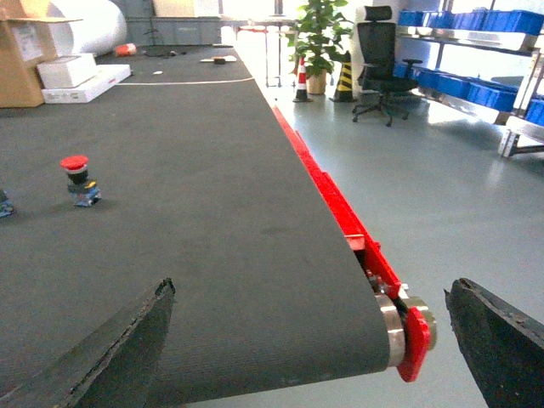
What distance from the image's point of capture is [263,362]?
35.2 centimetres

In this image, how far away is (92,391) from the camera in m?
0.063

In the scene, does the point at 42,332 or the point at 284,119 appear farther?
the point at 284,119

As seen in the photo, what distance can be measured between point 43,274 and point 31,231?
0.383 ft

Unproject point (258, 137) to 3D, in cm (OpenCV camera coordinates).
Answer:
(-5.0, -19.3, 89.1)

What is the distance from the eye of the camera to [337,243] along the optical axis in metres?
0.490

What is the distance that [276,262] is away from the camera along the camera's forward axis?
45.6cm

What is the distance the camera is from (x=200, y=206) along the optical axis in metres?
0.582

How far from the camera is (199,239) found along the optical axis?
498 mm

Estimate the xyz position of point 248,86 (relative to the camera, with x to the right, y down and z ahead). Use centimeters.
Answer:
(-12.1, -51.9, 141.2)

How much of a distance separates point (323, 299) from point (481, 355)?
0.322 metres

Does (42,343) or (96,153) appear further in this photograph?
(96,153)

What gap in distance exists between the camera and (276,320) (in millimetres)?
376

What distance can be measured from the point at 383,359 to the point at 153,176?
53.2 cm

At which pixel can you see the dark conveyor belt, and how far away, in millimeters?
(213, 213), 560 millimeters

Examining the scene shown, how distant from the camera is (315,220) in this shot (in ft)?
1.782

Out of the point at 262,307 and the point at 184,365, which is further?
the point at 262,307

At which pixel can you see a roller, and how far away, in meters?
[395, 326], 0.385 meters

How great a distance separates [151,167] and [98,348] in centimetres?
70.3
